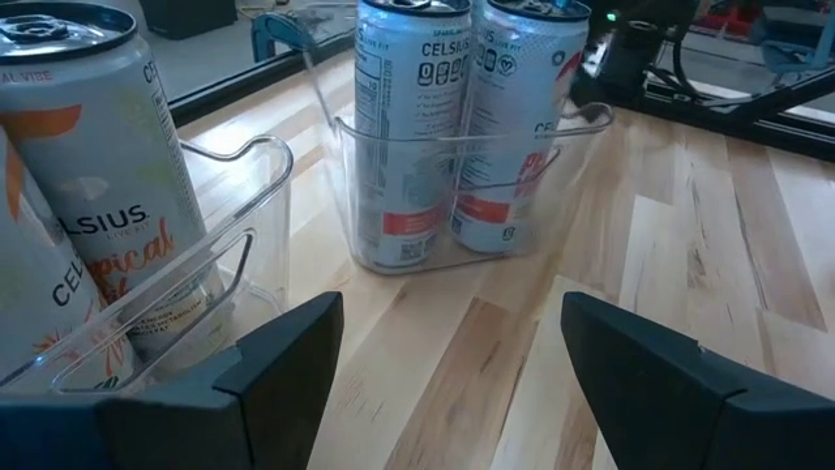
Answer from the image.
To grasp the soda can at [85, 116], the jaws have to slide left.
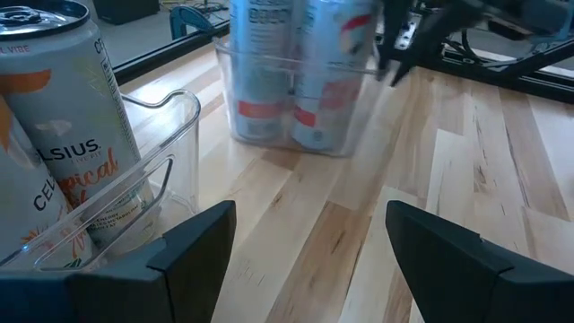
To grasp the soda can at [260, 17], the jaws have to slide left.
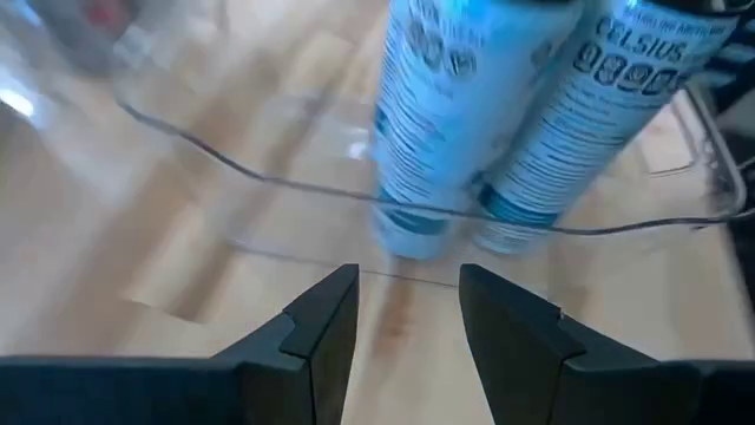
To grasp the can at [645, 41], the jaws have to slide right.
